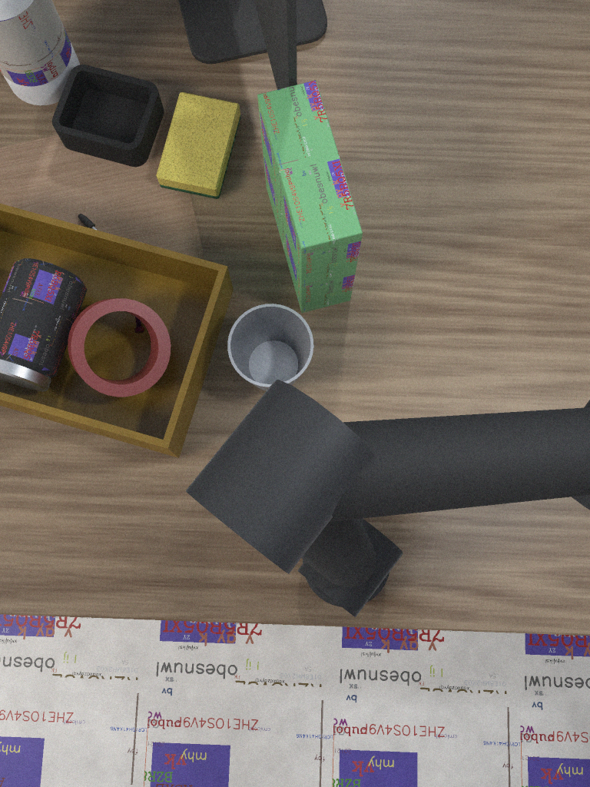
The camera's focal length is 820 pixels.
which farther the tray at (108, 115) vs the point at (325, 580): the tray at (108, 115)
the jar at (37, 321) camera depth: 83.7 centimeters
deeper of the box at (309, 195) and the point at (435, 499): the box at (309, 195)
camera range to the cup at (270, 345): 90.8 centimeters
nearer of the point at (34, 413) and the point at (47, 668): the point at (34, 413)
